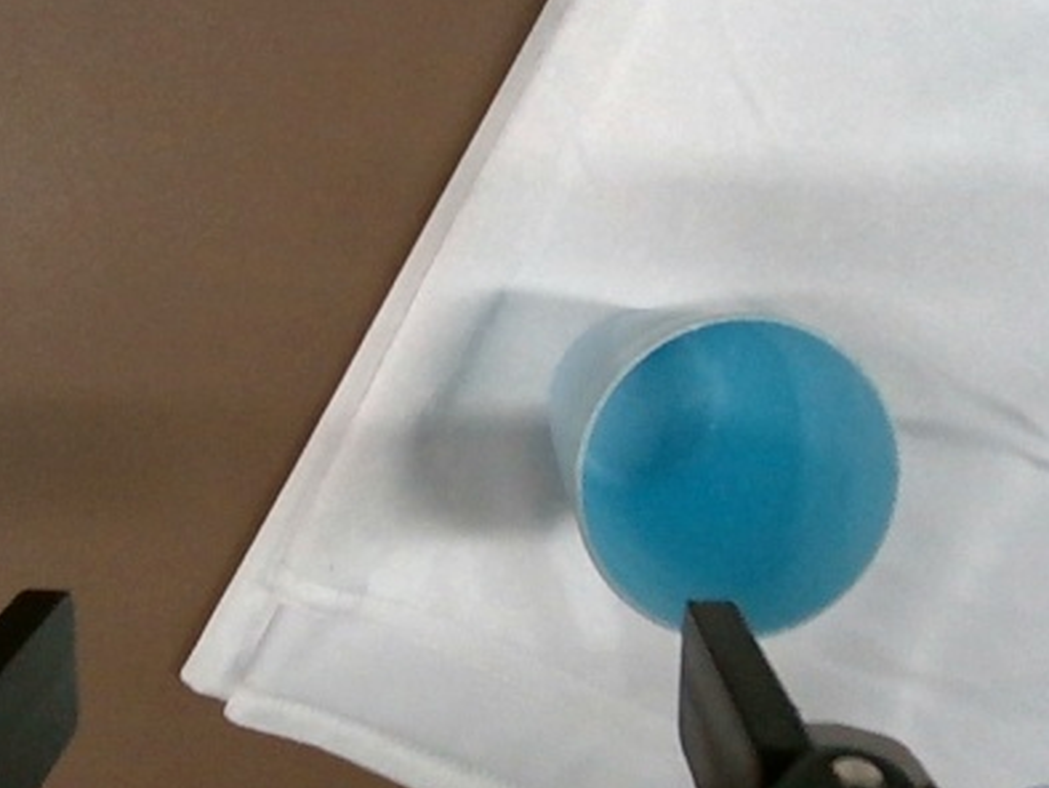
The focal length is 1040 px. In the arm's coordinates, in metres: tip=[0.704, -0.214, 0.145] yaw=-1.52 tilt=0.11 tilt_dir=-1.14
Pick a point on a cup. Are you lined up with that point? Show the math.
Cup: at (736, 467)
Where the gripper would land: (361, 442)
Gap right in the image ≈ 0.109 m
Gap up in the image ≈ -0.009 m
Image right, in the arm's axes = (cos(yaw), sin(yaw)) = (cos(-1.52), sin(-1.52)) = (0.051, -0.999)
Image up, in the arm's axes = (-sin(yaw), cos(yaw)) = (0.999, 0.051)
Move = gap right × image right + gap up × image up = 0.109 × (0.051, -0.999) + (-0.009) × (0.999, 0.051) = (-0.003, -0.109) m
Goal = tip + move = (0.704, -0.214) + (-0.003, -0.109) = (0.701, -0.323) m
Length of the move = √((-0.003)² + (-0.109)²) = 0.109 m
Lined up (within 0.02 m)? 0.109 ≥ 0.02, so no
